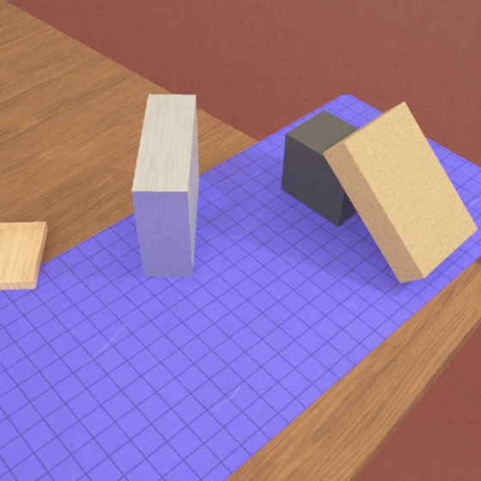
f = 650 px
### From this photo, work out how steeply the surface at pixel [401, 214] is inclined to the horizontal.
approx. 40 degrees

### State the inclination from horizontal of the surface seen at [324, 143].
approx. 0 degrees

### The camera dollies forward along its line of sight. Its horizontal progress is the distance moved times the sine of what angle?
approx. 44 degrees

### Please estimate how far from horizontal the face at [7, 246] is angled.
approx. 0 degrees

